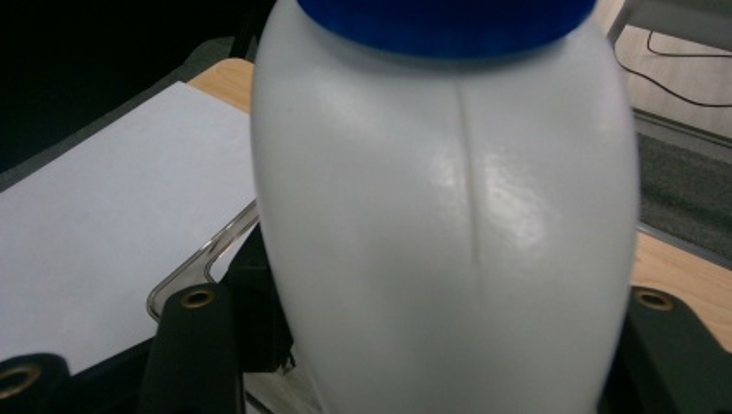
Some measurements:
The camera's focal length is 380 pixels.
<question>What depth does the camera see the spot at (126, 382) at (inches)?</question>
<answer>Around 3 inches</answer>
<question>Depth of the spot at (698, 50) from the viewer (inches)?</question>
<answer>Around 62 inches</answer>
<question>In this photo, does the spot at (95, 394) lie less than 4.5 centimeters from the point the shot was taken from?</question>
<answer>No</answer>
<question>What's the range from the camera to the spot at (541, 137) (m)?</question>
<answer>Around 0.06 meters</answer>
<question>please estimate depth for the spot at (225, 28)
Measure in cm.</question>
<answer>Around 137 centimeters</answer>
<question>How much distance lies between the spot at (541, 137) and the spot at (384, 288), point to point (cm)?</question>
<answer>Around 4 centimeters</answer>
